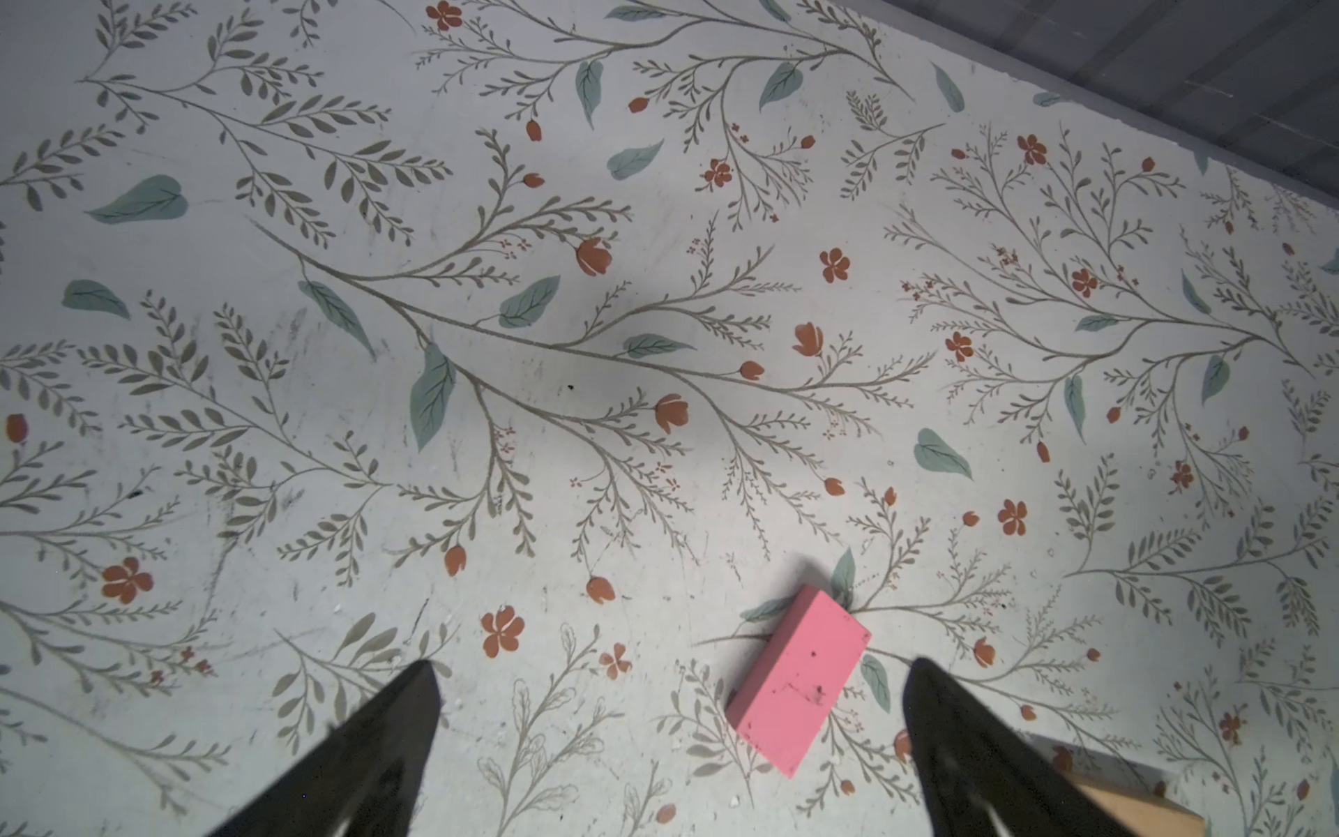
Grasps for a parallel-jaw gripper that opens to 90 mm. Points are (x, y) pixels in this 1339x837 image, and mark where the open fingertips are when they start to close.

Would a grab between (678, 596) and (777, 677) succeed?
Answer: No

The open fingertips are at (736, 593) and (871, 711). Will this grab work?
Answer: Yes

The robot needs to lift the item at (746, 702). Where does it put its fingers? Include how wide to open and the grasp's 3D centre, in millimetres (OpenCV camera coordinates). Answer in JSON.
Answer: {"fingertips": [[746, 630], [842, 711]], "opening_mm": 51, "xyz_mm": [51, 97, 194]}

